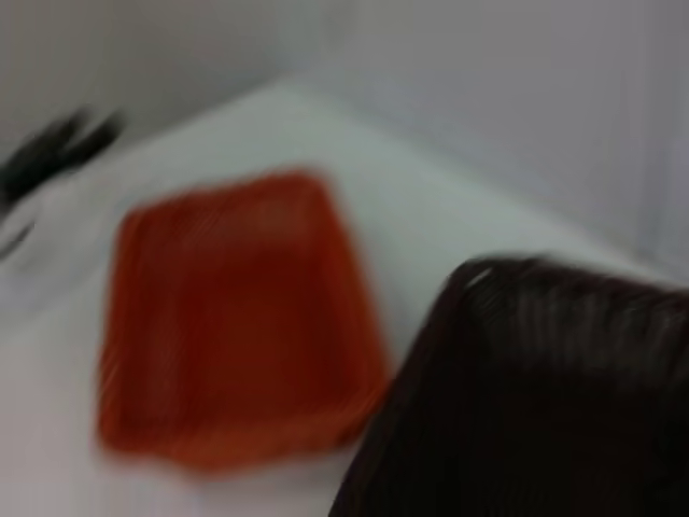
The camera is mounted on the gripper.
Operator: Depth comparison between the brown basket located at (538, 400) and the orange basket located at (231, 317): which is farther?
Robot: the orange basket
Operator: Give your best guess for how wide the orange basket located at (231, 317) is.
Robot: approx. 21.2 centimeters
